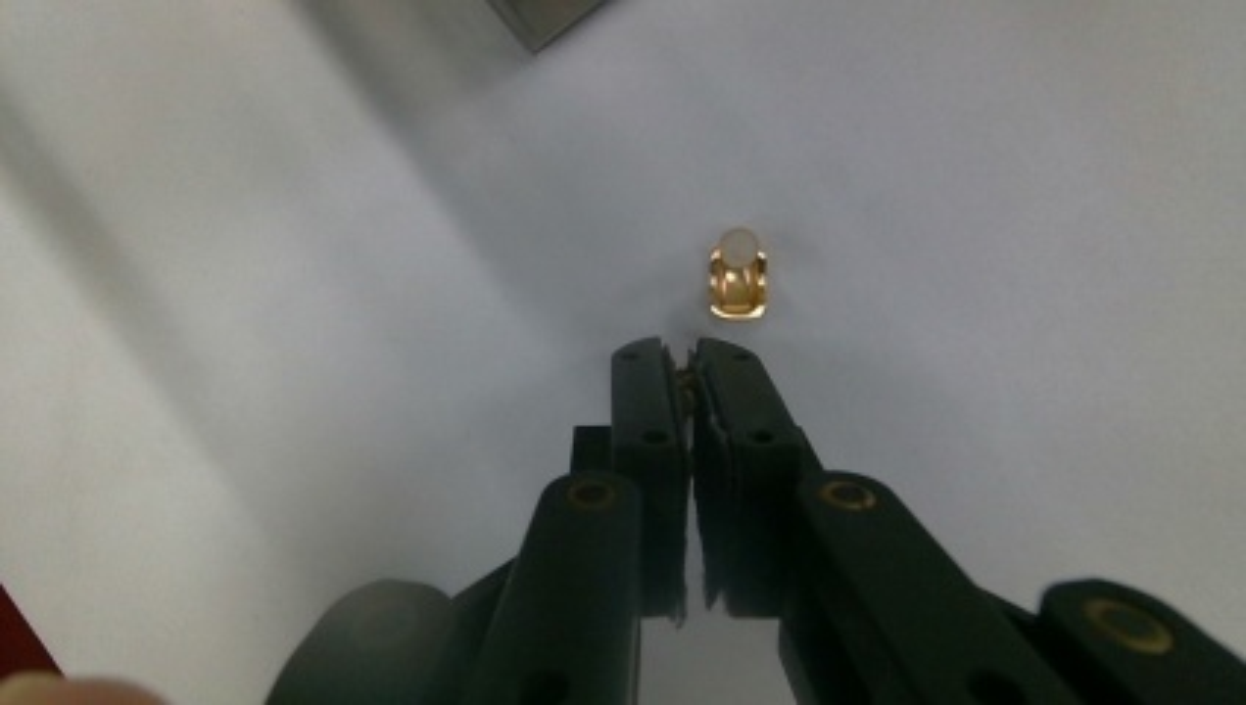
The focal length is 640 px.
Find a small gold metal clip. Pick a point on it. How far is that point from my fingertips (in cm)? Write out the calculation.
Where the fingertips would meet: pixel (672, 389), depth ≈ 11.2 cm
Small gold metal clip: pixel (736, 280), depth ≈ 10.7 cm
Forward = object depth - fingertip depth = 10.7 - 11.2 = -0.5 cm
Right of the fingertips ≈ 1.0 cm
Down from the fingertips ≈ -1.8 cm
Straight-line distance = √(forward² + right² + down²) = √((-0.5)² + 1.0² + (-1.8)²) = 2.1 cm
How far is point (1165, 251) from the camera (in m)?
0.100
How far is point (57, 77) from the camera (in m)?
0.124
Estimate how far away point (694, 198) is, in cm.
10.9
